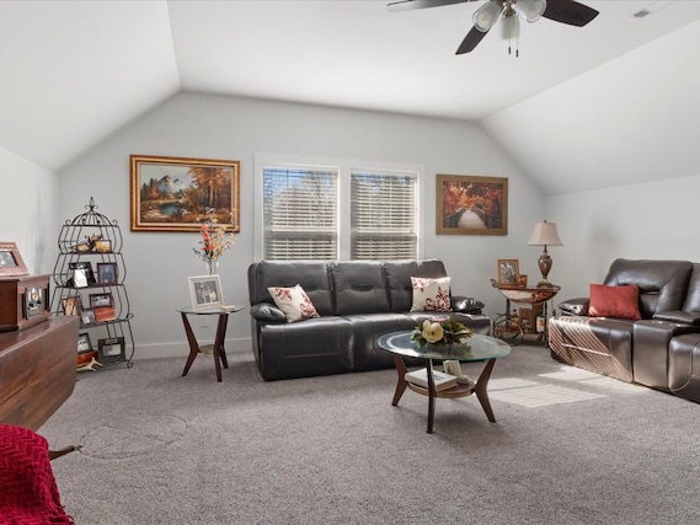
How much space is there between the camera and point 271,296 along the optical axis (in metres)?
4.39

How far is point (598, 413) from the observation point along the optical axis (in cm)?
309

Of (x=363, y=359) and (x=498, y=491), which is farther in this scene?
(x=363, y=359)

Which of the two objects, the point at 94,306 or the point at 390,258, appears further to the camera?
the point at 390,258

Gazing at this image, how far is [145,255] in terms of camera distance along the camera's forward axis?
15.0 feet

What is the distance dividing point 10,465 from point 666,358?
4038 millimetres

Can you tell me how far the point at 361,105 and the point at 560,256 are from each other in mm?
3250

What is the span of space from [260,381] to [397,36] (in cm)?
295

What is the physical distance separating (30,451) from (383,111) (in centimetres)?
491

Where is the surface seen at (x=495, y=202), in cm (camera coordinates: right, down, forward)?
(190, -79, 593)

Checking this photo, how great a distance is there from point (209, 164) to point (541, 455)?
399cm

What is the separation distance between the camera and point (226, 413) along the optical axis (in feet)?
10.0

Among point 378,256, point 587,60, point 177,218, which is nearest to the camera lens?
point 587,60

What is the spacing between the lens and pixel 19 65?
97.0 inches

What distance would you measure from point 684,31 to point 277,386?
4026 millimetres

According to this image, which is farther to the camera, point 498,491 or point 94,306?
point 94,306

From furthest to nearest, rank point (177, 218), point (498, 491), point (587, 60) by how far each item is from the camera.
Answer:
point (177, 218) > point (587, 60) > point (498, 491)

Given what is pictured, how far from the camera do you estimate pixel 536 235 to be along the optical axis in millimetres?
5420

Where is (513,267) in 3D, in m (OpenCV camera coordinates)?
(2.03, 0.06, 5.63)

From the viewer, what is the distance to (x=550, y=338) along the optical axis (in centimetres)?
455

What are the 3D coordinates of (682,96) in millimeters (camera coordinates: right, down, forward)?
(2747, -1374, 3755)

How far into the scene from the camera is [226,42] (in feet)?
11.5

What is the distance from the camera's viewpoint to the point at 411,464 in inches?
92.5
